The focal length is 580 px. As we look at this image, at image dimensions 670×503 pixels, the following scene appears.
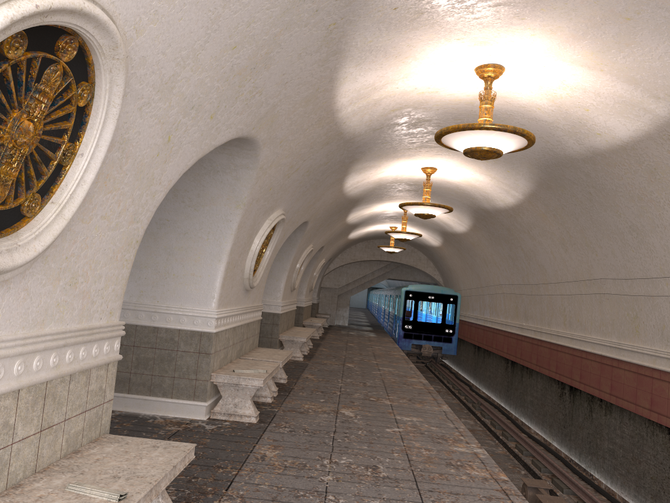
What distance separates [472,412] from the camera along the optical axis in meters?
14.4

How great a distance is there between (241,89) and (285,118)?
1256mm

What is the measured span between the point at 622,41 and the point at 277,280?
8852mm

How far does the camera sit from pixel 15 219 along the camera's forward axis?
8.65 ft

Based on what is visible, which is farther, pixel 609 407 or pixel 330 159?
pixel 609 407

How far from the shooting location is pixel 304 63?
459cm

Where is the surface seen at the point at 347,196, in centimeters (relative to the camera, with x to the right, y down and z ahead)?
(25, -113, 1187)

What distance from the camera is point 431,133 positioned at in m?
8.49

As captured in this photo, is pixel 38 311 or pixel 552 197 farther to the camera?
pixel 552 197

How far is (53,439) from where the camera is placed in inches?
123

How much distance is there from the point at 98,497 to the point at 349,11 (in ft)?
11.3

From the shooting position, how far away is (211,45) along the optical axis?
3.37 metres

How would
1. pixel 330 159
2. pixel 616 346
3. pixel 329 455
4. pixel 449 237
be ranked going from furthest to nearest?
1. pixel 449 237
2. pixel 616 346
3. pixel 330 159
4. pixel 329 455

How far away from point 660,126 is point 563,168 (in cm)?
237

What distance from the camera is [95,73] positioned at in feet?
8.41

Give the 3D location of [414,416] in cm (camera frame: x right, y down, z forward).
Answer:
(107, 222, 778)

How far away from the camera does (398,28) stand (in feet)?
15.8

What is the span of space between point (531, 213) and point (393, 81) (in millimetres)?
5486

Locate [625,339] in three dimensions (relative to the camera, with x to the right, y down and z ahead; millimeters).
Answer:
(4270, 1292, 8520)

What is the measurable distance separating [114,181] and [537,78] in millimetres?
4582

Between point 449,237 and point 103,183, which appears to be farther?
point 449,237

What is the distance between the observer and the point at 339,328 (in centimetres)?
2480

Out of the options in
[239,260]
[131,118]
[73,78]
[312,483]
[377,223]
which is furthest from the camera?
[377,223]
